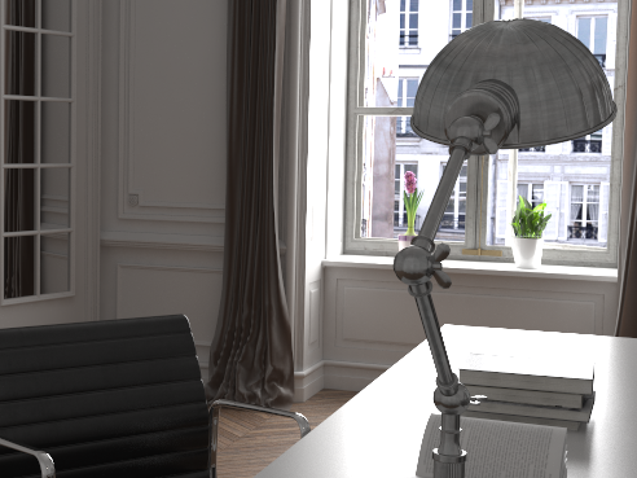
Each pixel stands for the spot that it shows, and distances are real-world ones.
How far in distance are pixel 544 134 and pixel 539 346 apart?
211cm

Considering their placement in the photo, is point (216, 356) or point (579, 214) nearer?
point (216, 356)

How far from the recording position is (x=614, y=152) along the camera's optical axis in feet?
19.6

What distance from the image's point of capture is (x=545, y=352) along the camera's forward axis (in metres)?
3.17

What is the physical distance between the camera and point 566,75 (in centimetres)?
123

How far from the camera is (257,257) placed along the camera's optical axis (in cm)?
572

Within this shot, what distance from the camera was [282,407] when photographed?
5575 mm

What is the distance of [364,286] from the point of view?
239 inches

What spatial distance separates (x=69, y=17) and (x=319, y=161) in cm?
147

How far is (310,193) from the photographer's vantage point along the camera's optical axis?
19.0 feet

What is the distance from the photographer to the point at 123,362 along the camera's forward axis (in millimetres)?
2377

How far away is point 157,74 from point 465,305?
198 centimetres

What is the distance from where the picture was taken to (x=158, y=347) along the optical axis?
2434 millimetres

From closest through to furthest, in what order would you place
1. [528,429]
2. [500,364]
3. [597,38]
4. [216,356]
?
[528,429], [500,364], [216,356], [597,38]

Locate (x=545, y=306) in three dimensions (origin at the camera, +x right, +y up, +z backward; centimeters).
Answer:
(112, -33, -582)

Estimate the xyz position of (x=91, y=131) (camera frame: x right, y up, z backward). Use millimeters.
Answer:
(-1186, 562, -5895)

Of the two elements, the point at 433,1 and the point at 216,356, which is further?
the point at 433,1

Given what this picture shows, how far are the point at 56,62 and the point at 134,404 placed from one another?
12.0ft

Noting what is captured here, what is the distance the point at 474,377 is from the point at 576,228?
22.2ft

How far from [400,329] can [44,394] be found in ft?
12.8

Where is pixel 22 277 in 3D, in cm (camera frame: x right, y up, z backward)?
(-147, -19, -557)

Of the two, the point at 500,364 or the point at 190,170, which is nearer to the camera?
the point at 500,364

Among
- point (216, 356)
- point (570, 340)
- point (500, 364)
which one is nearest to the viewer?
point (500, 364)
